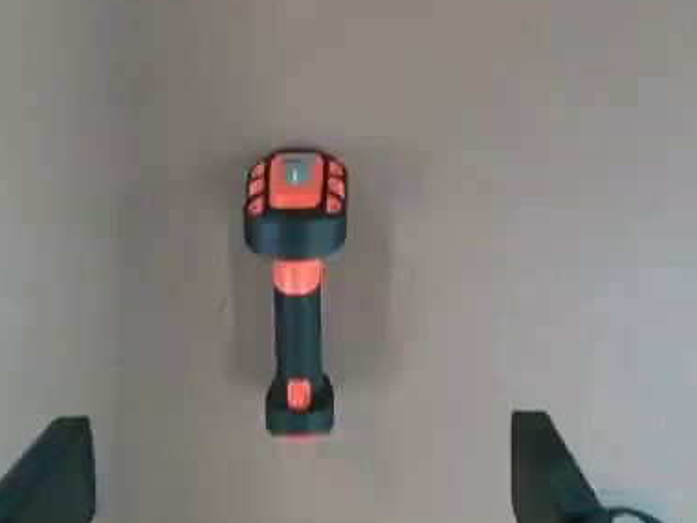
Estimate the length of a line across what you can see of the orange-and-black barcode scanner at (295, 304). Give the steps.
True span: about 19.4 cm
Opposite edges: (295, 149), (295, 433)
Apparent span = 433 - 149 = 284 px
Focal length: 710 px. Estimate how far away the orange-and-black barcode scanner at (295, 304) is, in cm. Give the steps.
Distance = focal length * true span / apparent span = 710 * 19.4 / 284 = 48.5 cm
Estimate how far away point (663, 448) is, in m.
0.550
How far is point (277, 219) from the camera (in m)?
0.447
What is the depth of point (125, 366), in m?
0.536
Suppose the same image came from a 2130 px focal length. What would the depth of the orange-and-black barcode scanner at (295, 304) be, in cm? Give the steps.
Distance = focal length * true span / apparent span = 2130 * 19.4 / 284 = 145.5 cm
